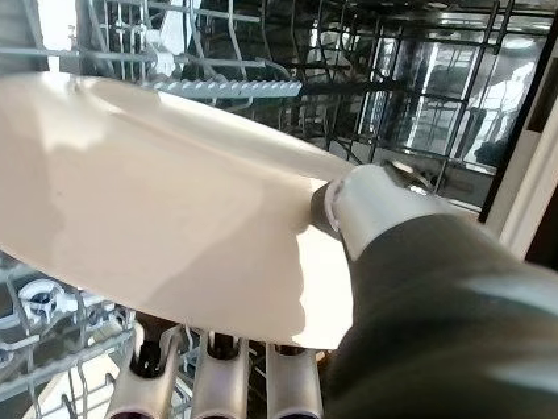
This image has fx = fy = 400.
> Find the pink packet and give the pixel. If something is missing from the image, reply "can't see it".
can't see it
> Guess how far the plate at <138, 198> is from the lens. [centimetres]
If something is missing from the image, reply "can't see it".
10.8 cm
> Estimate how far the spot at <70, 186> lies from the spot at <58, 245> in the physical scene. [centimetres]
1.6 cm
